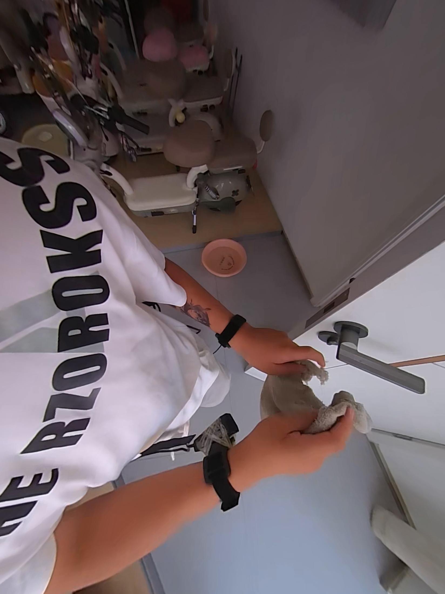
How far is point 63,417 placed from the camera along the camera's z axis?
0.531ft

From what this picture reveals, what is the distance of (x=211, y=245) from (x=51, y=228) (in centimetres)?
162.2

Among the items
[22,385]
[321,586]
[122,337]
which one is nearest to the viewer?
[22,385]

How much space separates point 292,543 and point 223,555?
45.6cm

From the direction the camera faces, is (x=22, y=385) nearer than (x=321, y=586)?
Yes

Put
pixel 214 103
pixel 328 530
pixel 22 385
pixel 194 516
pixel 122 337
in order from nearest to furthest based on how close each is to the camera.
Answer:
pixel 22 385, pixel 122 337, pixel 194 516, pixel 328 530, pixel 214 103

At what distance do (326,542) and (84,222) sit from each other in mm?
2038

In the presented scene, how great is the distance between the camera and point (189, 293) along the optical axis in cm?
39.2

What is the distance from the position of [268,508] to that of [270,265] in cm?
190.9

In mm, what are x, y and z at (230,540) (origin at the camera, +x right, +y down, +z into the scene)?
(56, 1662, 1424)

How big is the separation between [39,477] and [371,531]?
5.978ft

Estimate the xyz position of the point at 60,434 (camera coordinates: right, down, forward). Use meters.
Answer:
(-0.127, 0.107, 0.163)

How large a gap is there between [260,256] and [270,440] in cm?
181.8

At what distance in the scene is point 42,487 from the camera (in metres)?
0.163

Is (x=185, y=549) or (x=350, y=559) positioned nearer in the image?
(x=350, y=559)

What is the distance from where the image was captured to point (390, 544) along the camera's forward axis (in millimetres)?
1035

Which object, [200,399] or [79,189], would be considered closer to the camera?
[79,189]

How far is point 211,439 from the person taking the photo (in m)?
0.320

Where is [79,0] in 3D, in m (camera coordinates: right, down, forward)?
(-1.045, -2.162, 1.523)

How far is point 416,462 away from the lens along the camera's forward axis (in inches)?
40.34

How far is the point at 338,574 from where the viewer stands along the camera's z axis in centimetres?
115.6

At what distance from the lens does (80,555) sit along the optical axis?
0.231m

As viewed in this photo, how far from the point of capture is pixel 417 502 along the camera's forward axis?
1000 mm
